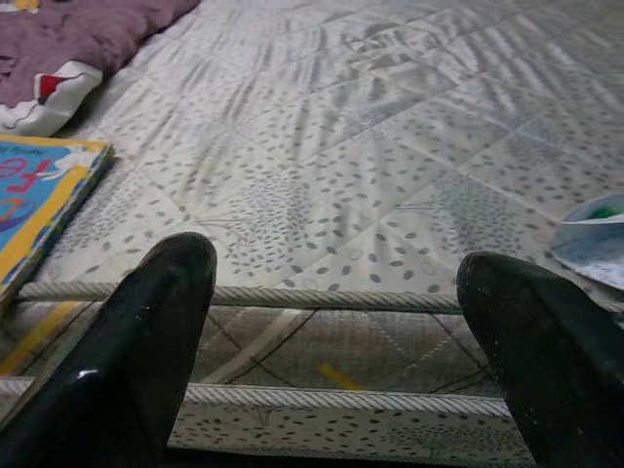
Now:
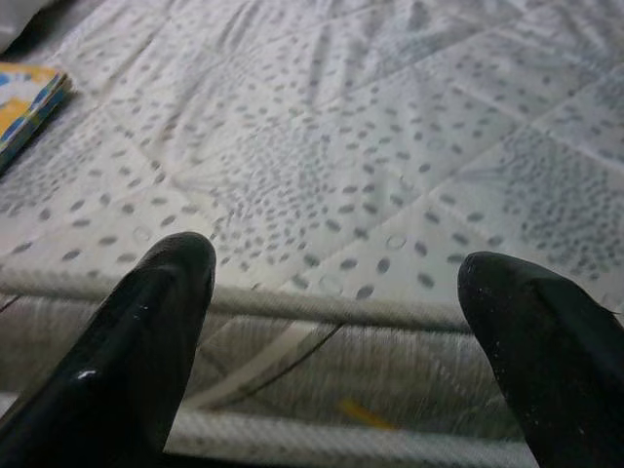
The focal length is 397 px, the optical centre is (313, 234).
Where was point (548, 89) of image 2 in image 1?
[470, 143]
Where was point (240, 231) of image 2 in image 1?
[246, 251]
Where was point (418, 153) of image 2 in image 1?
[373, 193]
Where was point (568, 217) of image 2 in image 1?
[476, 232]
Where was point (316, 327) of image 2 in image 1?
[300, 311]
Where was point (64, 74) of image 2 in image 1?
[111, 145]
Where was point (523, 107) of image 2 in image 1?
[450, 157]
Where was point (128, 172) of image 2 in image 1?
[163, 214]
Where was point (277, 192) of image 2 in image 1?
[272, 224]
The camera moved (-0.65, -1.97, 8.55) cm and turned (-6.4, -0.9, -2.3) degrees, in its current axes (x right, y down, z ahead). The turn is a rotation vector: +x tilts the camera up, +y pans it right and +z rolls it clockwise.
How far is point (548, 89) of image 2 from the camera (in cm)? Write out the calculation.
In image 1: (470, 143)
Lens distortion: small
With the camera's turn undone = (470, 143) rotated by (6.4, 0.9, 2.3) degrees = (487, 101)
Parallax in x = 487 − 548 = -61 px
Pixels from centre = 487 − 313 = 174 px
Depth = (focal length × move right − pixels from centre × move ahead) / parallax = (397 × (-0.65) − 174 × 8.55) / (-61) = (-258.05 − 1487.7) / (-61) = -1745.75 / (-61) = 28.6 cm
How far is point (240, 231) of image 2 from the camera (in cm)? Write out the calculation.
In image 1: (246, 251)
Lens distortion: small
With the camera's turn undone = (246, 251) rotated by (6.4, 0.9, 2.3) degrees = (253, 204)
Parallax in y = 204 − 231 = -27 px
Pixels from centre = 204 − 234 = -30 px
Depth = (focal length × move down − pixels from centre × move ahead) / parallax = (397 × (-1.97) − (-30) × 8.55) / (-27) = (-782.09 − (-256.5)) / (-27) = -525.59 / (-27) = 19.5 cm
